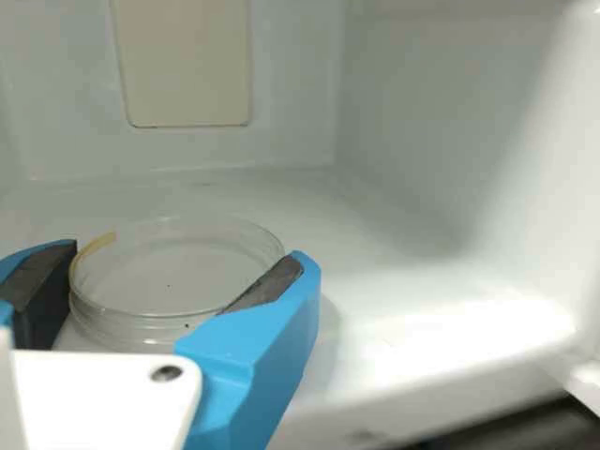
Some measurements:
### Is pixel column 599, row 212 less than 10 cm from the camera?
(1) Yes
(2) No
2

